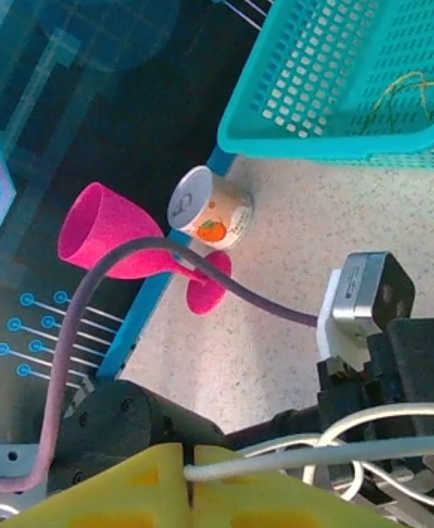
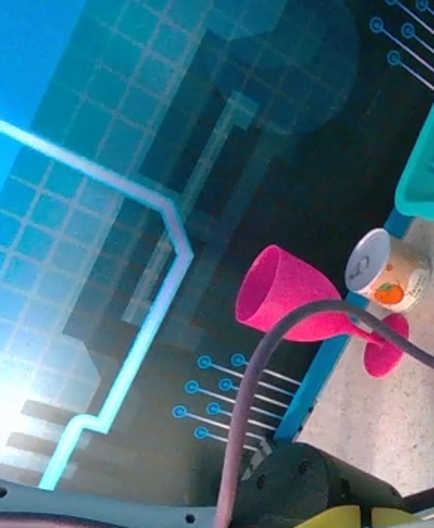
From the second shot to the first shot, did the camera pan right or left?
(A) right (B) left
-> A
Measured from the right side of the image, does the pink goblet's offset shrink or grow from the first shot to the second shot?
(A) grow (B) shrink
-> B
